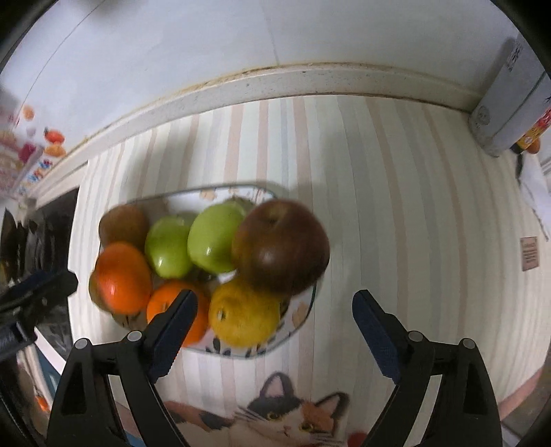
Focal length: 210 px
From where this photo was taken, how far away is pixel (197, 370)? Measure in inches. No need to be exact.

8 inches

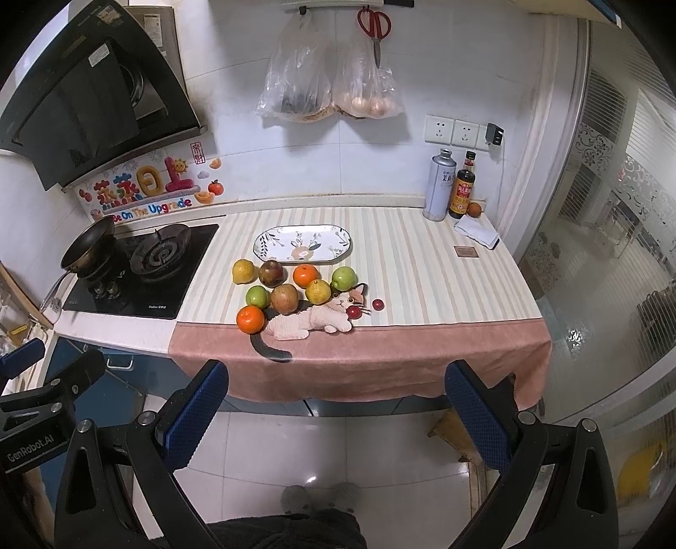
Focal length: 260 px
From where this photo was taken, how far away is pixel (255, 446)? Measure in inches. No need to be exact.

41 inches

